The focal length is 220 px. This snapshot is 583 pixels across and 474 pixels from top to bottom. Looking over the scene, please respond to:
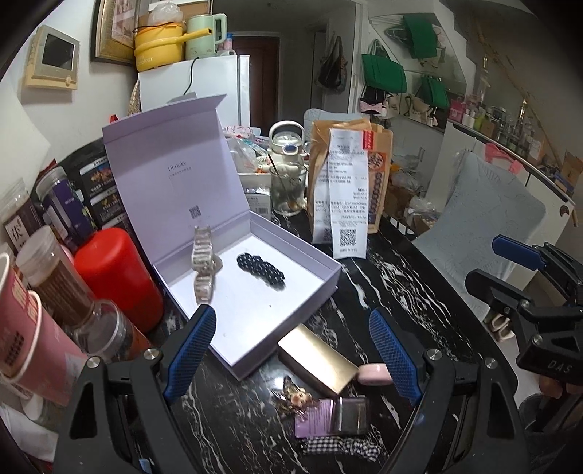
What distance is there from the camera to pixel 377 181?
408 mm

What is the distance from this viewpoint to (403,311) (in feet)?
1.122

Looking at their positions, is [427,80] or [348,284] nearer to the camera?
[348,284]

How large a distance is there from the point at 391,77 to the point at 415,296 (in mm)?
1944

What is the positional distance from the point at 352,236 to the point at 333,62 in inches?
86.40

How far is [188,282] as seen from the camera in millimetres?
370

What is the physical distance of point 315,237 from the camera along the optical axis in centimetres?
43.6

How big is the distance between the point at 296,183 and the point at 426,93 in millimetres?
2274

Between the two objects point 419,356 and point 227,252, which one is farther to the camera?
point 227,252

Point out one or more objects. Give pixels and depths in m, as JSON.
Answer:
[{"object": "black marbled table", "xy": [383, 276], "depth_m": 0.403}, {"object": "black beaded barrette", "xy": [261, 269], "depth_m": 0.377}, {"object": "gold rectangular case", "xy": [315, 358], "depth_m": 0.249}, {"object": "small jewelled clip", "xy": [293, 397], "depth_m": 0.210}, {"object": "purple card", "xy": [333, 419], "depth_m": 0.195}, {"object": "lilac gift box", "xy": [251, 310], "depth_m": 0.338}]

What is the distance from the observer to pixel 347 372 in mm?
234

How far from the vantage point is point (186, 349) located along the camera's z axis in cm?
7.6

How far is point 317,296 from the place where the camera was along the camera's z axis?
1.037 ft

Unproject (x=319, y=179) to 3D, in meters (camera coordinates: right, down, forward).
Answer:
(0.054, -0.125, 0.399)

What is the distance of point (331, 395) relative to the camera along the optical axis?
8.89 inches

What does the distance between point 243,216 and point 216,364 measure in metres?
0.283

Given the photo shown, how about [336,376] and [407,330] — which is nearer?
[336,376]

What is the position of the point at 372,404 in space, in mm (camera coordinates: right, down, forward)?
(110, 210, 229)
